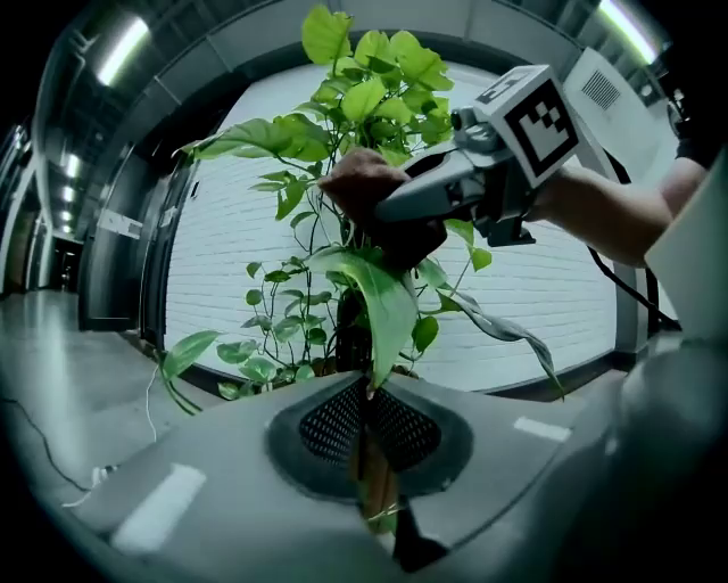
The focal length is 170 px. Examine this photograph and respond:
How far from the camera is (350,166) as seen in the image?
12.4 cm

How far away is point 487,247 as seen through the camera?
0.724 meters

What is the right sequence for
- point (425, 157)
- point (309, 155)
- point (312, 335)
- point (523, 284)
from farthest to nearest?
point (523, 284) > point (309, 155) > point (312, 335) > point (425, 157)

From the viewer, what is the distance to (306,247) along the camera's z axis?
2.581 feet

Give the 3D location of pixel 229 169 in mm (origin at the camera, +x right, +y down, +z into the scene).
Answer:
(-974, -862, 890)

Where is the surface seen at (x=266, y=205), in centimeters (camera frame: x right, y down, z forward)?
(-54.7, -46.5, 82.6)

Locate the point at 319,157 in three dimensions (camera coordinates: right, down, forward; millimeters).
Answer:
(-144, -413, 453)

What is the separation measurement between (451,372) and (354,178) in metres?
0.827

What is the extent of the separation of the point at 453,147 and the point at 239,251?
3.409ft

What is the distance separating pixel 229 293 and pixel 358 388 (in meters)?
1.016

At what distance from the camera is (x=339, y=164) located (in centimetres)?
12.4

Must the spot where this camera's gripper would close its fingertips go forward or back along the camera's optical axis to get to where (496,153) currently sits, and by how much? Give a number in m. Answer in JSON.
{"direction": "back", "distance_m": 0.025}

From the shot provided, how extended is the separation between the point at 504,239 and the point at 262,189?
0.704 m

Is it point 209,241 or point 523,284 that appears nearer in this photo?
point 523,284

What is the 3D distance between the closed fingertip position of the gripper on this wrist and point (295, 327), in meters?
0.278

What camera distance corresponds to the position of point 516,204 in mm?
100

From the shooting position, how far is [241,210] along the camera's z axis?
0.839m

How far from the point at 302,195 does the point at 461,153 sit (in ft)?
2.216

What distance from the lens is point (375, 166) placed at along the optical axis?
0.134m

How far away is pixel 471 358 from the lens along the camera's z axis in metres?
0.682

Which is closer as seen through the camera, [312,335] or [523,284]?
[312,335]

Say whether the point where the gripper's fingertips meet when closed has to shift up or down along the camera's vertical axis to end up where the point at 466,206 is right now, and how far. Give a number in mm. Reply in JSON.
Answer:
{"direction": "up", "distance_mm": 132}

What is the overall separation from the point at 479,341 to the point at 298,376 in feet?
2.521

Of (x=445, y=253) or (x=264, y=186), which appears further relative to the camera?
(x=445, y=253)

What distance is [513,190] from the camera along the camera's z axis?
0.092 meters

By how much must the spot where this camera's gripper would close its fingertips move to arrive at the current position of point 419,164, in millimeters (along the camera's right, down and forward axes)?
(49, -185, 44)

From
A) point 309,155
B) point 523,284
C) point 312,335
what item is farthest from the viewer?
point 523,284
